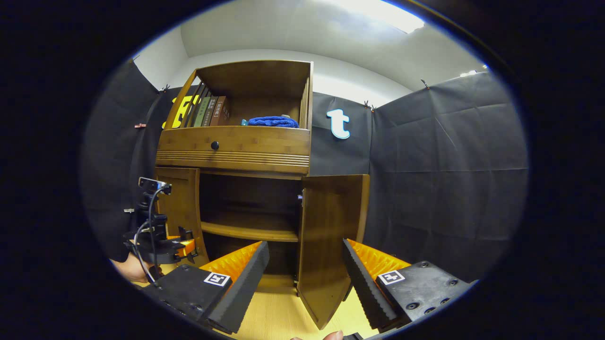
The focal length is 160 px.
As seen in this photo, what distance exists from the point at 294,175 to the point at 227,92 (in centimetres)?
48.0

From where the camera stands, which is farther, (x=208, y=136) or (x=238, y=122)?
(x=238, y=122)

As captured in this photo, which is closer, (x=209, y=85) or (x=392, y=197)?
(x=209, y=85)

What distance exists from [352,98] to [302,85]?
553 mm

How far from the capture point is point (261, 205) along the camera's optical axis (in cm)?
48.5

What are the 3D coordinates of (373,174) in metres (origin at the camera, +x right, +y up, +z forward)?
(0.374, -0.005, 0.750)

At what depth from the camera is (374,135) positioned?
2.572 feet

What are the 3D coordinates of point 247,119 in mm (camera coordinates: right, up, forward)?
(-208, 232, 506)

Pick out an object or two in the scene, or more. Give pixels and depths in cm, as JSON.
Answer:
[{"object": "blue cloth", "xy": [274, 123], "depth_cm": 30.2}, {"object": "black knob", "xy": [215, 145], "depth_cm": 22.9}]

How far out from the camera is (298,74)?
1.213 ft

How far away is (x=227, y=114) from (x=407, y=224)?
858 mm

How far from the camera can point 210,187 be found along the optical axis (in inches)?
17.77

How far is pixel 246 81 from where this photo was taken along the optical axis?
38.9cm

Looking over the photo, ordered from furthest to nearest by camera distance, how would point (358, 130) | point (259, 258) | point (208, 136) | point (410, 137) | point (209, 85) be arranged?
point (358, 130) > point (410, 137) > point (209, 85) > point (208, 136) > point (259, 258)

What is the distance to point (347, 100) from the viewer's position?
0.79 m

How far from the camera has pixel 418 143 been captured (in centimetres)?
48.5

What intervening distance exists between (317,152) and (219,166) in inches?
20.61

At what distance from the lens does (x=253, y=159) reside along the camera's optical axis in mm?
248
